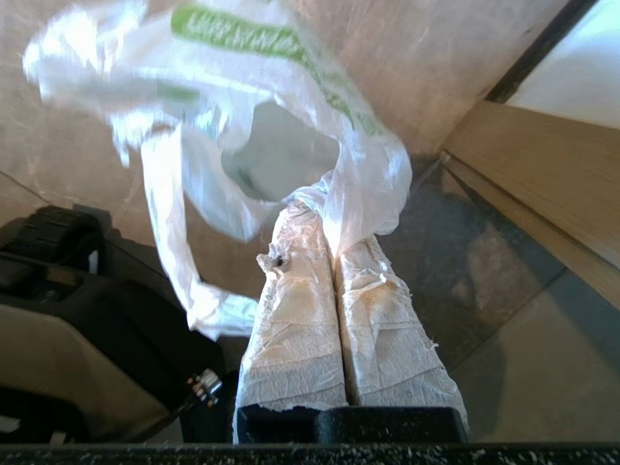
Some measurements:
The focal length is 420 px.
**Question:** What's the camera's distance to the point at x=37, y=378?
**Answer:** I'd estimate 0.374 m.

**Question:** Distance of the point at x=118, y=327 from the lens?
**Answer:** About 0.393 m.

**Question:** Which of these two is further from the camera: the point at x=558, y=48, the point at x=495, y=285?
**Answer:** The point at x=495, y=285 is further away.

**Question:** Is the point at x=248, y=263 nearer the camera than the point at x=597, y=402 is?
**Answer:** Yes

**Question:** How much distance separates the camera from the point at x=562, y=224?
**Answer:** Close to 0.269 m.

